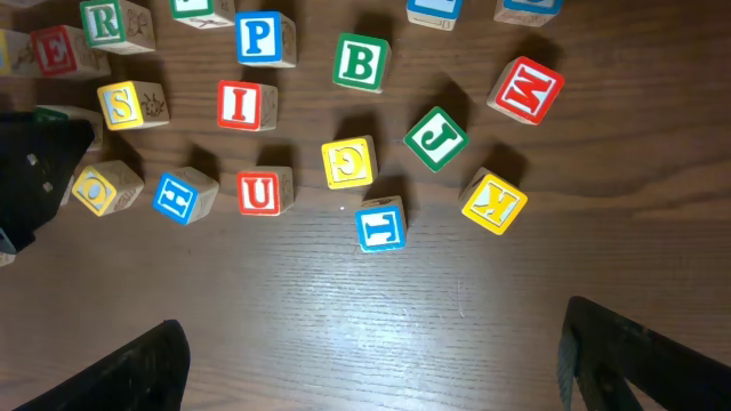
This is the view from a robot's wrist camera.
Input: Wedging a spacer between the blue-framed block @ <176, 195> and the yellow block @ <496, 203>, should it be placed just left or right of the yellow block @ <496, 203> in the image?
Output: Left.
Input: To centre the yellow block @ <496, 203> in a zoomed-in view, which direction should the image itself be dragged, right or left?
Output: Left.
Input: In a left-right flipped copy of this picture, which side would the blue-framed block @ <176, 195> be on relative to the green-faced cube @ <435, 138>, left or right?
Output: Right.
